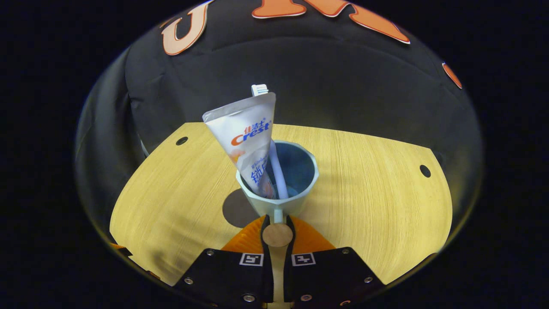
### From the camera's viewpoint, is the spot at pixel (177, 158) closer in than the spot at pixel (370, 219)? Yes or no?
no

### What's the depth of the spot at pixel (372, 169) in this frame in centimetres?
25.2 cm

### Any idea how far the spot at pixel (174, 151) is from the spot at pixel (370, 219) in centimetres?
56.3 cm

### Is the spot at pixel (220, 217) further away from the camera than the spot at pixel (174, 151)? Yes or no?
no

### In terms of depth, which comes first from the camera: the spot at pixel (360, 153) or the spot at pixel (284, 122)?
the spot at pixel (360, 153)

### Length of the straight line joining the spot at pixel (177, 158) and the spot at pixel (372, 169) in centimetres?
52.6 cm

